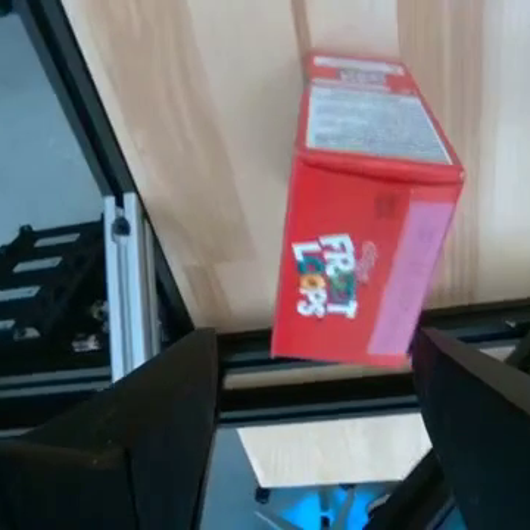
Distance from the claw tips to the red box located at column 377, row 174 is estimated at 0.045m.
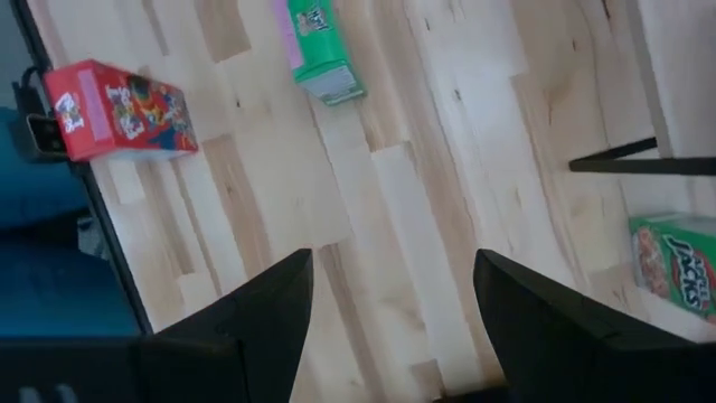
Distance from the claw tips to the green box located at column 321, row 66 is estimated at 0.194m.
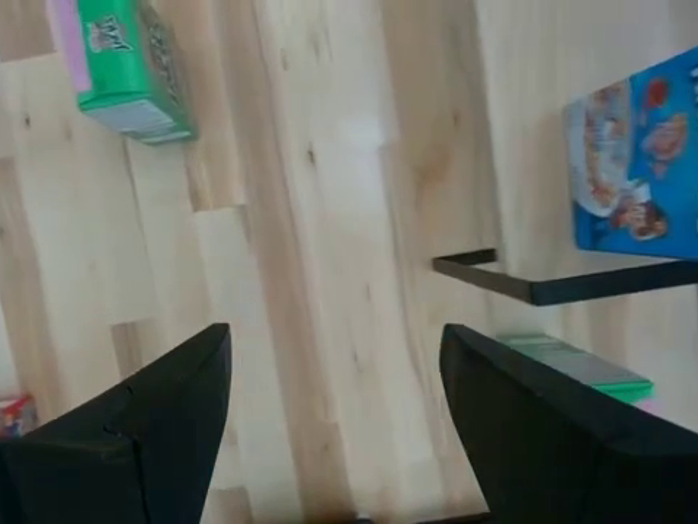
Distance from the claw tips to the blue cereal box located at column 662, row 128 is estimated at 0.157m.
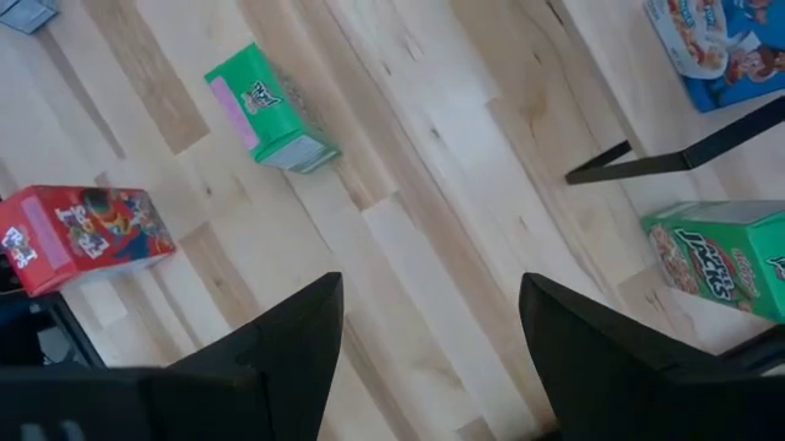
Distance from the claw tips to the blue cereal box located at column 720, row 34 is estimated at 0.201m.
